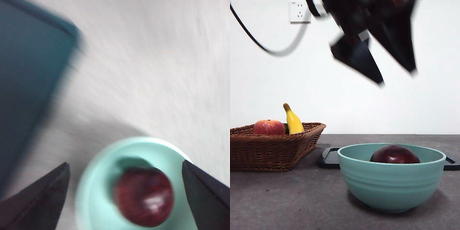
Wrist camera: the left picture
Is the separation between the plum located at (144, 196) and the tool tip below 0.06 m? no
